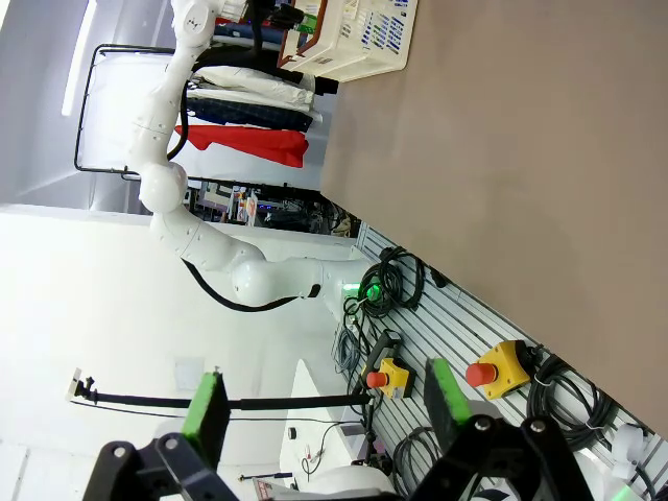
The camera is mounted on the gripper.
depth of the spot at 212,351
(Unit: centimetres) 203.2cm from the camera.
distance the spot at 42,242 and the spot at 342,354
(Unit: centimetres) Around 173.7cm.
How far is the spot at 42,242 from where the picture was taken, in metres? About 1.638m from the camera.
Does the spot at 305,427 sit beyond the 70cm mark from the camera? Yes.
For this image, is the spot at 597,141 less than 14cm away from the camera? No.
